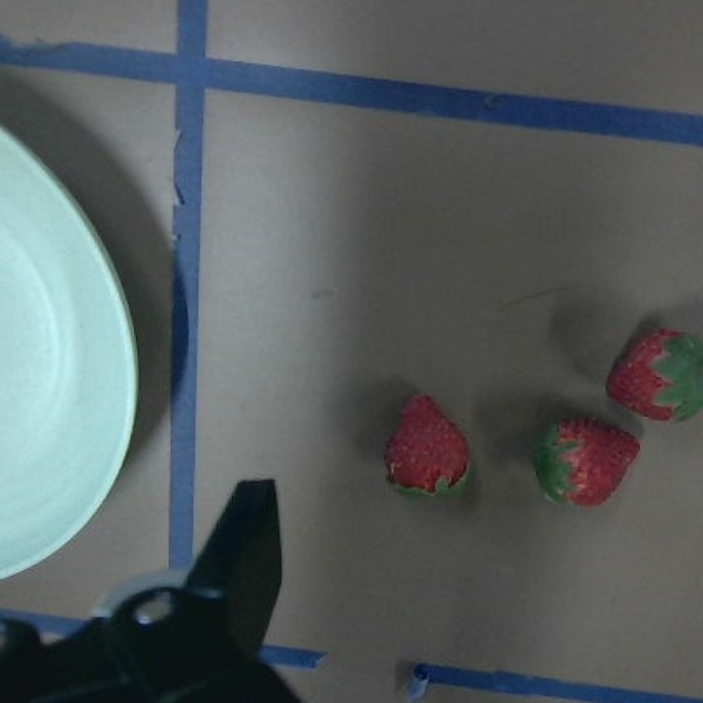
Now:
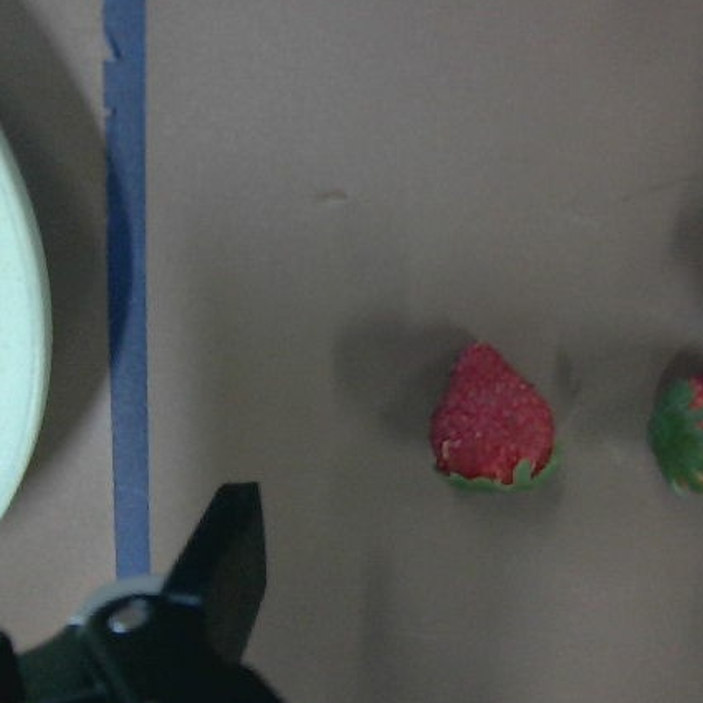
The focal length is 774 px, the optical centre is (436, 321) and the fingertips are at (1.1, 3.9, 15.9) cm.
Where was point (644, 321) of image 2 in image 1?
[532, 383]
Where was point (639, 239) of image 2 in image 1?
[528, 328]
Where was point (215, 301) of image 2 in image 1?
[244, 361]
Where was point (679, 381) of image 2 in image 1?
[551, 424]
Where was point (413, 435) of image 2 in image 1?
[374, 456]
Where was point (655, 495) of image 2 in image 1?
[538, 500]
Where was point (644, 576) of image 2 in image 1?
[533, 554]
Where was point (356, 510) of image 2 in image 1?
[335, 504]
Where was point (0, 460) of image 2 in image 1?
[97, 464]
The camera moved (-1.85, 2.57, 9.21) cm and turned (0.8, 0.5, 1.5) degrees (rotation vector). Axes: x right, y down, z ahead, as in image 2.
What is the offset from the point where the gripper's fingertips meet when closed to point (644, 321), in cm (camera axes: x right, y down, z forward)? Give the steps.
Same point in image 1: (532, 383)
Lens distortion: small
Corrected for the turn = (532, 383) rotated by (-0.8, -0.5, -1.5) degrees = (527, 391)
Shift in x = 527 − 644 = -117 px
Pixels from centre = 527 − 436 = 91 px
Depth = (focal length × move right − pixels from centre × move ahead) / shift = (774 × (-1.85) − 91 × 9.21) / (-117) = (-1431.9 − 838.11) / (-117) = -2270.01 / (-117) = 19.4 cm
Right of the camera = (x − centre x) × depth / focal length = (644 − 436) × 19.4 / 774 = 5.2 cm
Down from the camera = (y − centre y) × depth / focal length = (321 − 321) × 19.4 / 774 = 0.0 cm
Offset = (right, down, depth) − fingertips = (5.2, 0.0, 19.4) − (1.1, 3.9, 15.9) = (4.1, -3.9, 3.5) cm
Between the fingers? no
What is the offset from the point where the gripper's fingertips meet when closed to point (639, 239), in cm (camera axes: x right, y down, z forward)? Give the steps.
Same point in image 1: (528, 328)
Lens distortion: small
Corrected for the turn = (528, 328) rotated by (-0.8, -0.5, -1.5) degrees = (521, 336)
Shift in x = 521 − 639 = -118 px
Pixels from centre = 521 − 436 = 85 px
Depth = (focal length × move right − pixels from centre × move ahead) / shift = (774 × (-1.85) − 85 × 9.21) / (-118) = (-1431.9 − 782.85) / (-118) = -2214.75 / (-118) = 18.8 cm
Right of the camera = (x − centre x) × depth / focal length = (639 − 436) × 18.8 / 774 = 4.9 cm
Down from the camera = (y − centre y) × depth / focal length = (239 − 321) × 18.8 / 774 = -2.0 cm
Offset = (right, down, depth) − fingertips = (4.9, -2.0, 18.8) − (1.1, 3.9, 15.9) = (3.8, -5.9, 2.9) cm
Between the fingers? no
